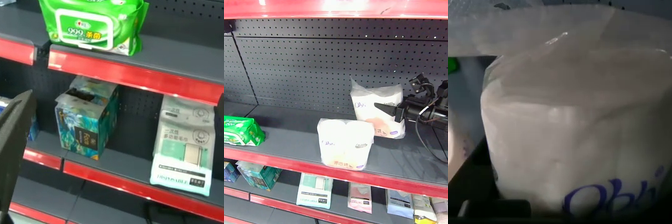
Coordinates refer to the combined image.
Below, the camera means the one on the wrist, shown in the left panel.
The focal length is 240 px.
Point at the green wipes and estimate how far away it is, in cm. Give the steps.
Location: (91, 18)
Edge pixels: (43, 15), (142, 26)
Size in pixels = √((142 − 43)² + (26 − 15)²) = 100 px
Real size ≈ 18.9 cm
Depth = focal length × real size ÷ size in pixels = 240 × 18.9 ÷ 100 = 45.4 cm
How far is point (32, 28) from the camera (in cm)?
52.5
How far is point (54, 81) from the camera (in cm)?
88.0
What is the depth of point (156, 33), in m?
0.561
